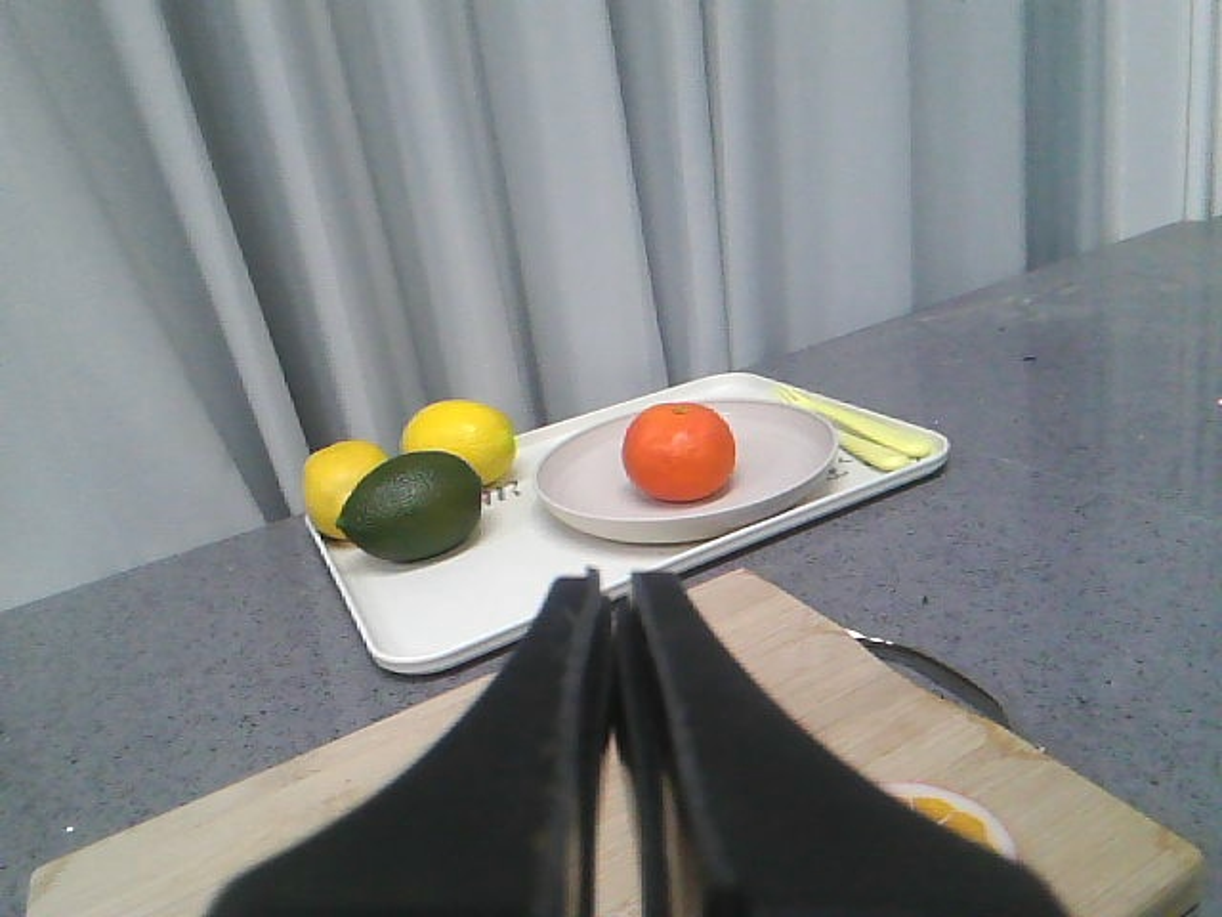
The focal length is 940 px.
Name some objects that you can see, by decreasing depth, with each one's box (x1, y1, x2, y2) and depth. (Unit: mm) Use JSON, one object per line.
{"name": "yellow lemon", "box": [401, 399, 517, 485], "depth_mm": 631}
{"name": "white plate", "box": [537, 401, 838, 544], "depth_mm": 624}
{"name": "yellow lemon", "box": [302, 439, 390, 539], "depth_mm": 592}
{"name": "green avocado", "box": [336, 451, 481, 562], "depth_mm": 541}
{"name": "white tray", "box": [309, 373, 949, 674], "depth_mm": 517}
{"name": "wooden cutting board", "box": [27, 571, 1203, 917], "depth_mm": 286}

